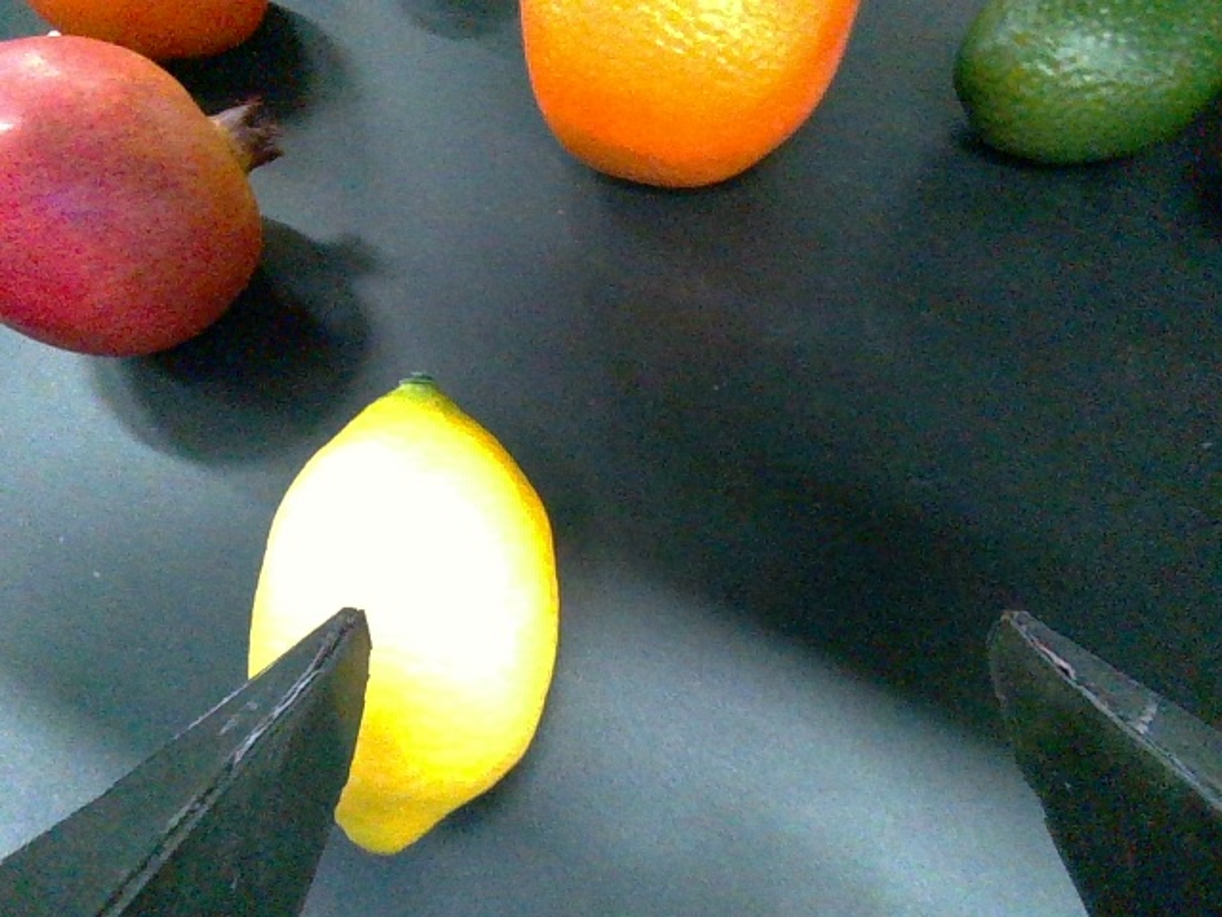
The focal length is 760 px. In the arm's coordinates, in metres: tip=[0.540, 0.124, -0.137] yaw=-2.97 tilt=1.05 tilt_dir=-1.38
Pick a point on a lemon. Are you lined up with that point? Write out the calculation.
Lemon: at (413, 524)
Spot straight below the gripper: (646, 752)
Error right in the picture ≈ -0.044 m
Error up in the picture ≈ 0.029 m
Picture right, in the arm's axes = (cos(yaw), sin(yaw)) = (cos(-2.97), sin(-2.97)) = (-0.985, -0.171)
Picture up, in the arm's axes = (-sin(yaw), cos(yaw)) = (0.171, -0.985)
Move = error right × picture right + error up × picture up = -0.044 × (-0.985, -0.171) + 0.029 × (0.171, -0.985) = (0.048, -0.021) m
Goal = tip + move = (0.540, 0.124) + (0.048, -0.021) = (0.588, 0.103) m
Length of the move = √(0.048² + (-0.021)²) = 0.052 m
Lined up (within 0.02 m)? 0.052 ≥ 0.02, so no
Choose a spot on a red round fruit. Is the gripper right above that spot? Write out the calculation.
Red round fruit: at (128, 211)
Spot straight below the gripper: (646, 752)
Error right in the picture ≈ -0.123 m
Error up in the picture ≈ 0.109 m
Picture right, in the arm's axes = (cos(yaw), sin(yaw)) = (cos(-2.97), sin(-2.97)) = (-0.985, -0.171)
Picture up, in the arm's axes = (-sin(yaw), cos(yaw)) = (0.171, -0.985)
Move = error right × picture right + error up × picture up = -0.123 × (-0.985, -0.171) + 0.109 × (0.171, -0.985) = (0.140, -0.086) m
Goal = tip + move = (0.540, 0.124) + (0.140, -0.086) = (0.680, 0.038) m
Length of the move = √(0.140² + (-0.086)²) = 0.164 m
Lined up (within 0.02 m)? 0.164 ≥ 0.02, so no
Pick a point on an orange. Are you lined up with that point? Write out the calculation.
Orange: at (673, 94)
Spot straight below the gripper: (646, 752)
Error right in the picture ≈ 0.006 m
Error up in the picture ≈ 0.147 m
Picture right, in the arm's axes = (cos(yaw), sin(yaw)) = (cos(-2.97), sin(-2.97)) = (-0.985, -0.171)
Picture up, in the arm's axes = (-sin(yaw), cos(yaw)) = (0.171, -0.985)
Move = error right × picture right + error up × picture up = 0.006 × (-0.985, -0.171) + 0.147 × (0.171, -0.985) = (0.019, -0.146) m
Goal = tip + move = (0.540, 0.124) + (0.019, -0.146) = (0.559, -0.022) m
Length of the move = √(0.019² + (-0.146)²) = 0.147 m
Lined up (within 0.02 m)? 0.147 ≥ 0.02, so no
